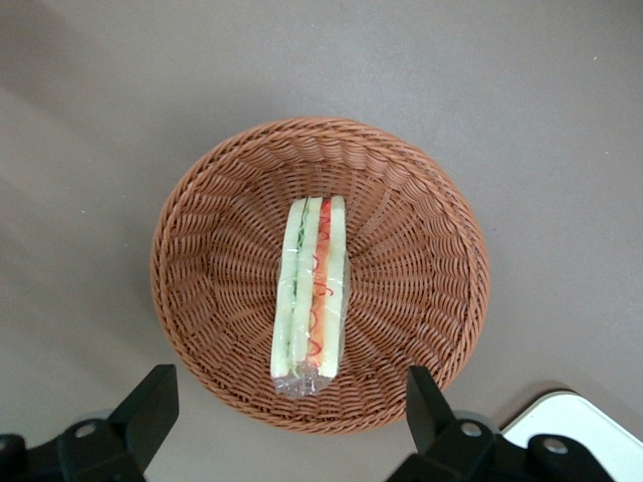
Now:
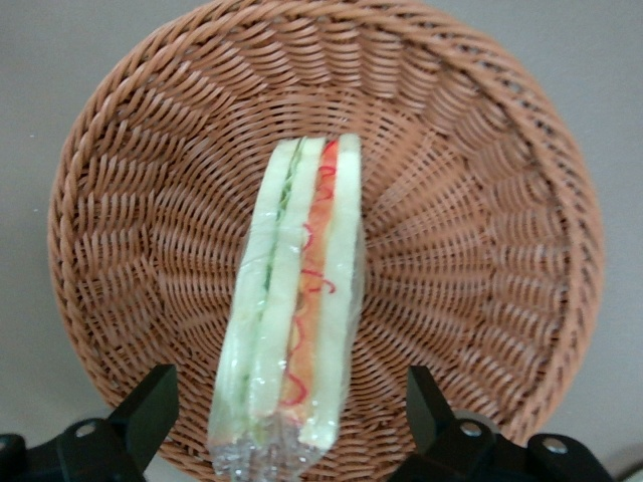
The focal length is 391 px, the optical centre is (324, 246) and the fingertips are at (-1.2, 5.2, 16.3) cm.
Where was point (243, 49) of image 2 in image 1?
[270, 150]
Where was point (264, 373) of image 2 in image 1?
[298, 340]
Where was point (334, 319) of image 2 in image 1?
[333, 310]
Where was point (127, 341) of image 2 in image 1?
[198, 330]
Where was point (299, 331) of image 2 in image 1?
[315, 317]
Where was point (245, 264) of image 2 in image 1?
[281, 281]
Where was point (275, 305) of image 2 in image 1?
[301, 304]
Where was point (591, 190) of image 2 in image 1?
[478, 230]
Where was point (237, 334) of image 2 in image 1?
[281, 321]
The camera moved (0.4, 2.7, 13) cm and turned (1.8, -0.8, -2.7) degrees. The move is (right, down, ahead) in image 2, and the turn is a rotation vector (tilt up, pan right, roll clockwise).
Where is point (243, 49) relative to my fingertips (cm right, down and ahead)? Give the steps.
Same point in image 1: (270, 150)
Lens distortion: small
With the camera's turn undone = (270, 150) rotated by (-1.8, 0.8, 2.7) degrees = (280, 161)
Disparity in y = 161 - 49 = 112 px
Pixels from centre = 161 - 246 = -85 px
Depth = (focal length × move down - pixels from centre × move ahead) / disparity = (391 × 2.7 - (-85) × 13) / 112 = (1055.7 - (-1105)) / 112 = 2160.7 / 112 = 19.3 cm
Right of the camera = (x - centre x) × depth / focal length = (243 - 324) × 19.3 / 391 = -4.0 cm
Down from the camera = (y - centre y) × depth / focal length = (49 - 246) × 19.3 / 391 = -9.7 cm
Offset = (right, down, depth) - fingertips = (-4.0, -9.7, 19.3) - (-1.2, 5.2, 16.3) = (-2.8, -14.9, 3.0) cm
Between the fingers? no
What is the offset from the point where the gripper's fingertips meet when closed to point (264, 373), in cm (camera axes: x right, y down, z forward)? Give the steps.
Same point in image 1: (298, 340)
Lens distortion: small
With the camera's turn undone = (298, 340) rotated by (-1.8, 0.8, 2.7) degrees = (299, 352)
Disparity in x = 299 - 264 = 35 px
Pixels from centre = 299 - 324 = -25 px
Depth = (focal length × move right - pixels from centre × move ahead) / disparity = (391 × 0.4 - (-25) × 13) / 35 = (156.4 - (-325)) / 35 = 481.4 / 35 = 13.8 cm
Right of the camera = (x - centre x) × depth / focal length = (264 - 324) × 13.8 / 391 = -2.1 cm
Down from the camera = (y - centre y) × depth / focal length = (373 - 246) × 13.8 / 391 = 4.5 cm
Offset = (right, down, depth) - fingertips = (-2.1, 4.5, 13.8) - (-1.2, 5.2, 16.3) = (-0.9, -0.7, -2.5) cm
Between the fingers? maybe
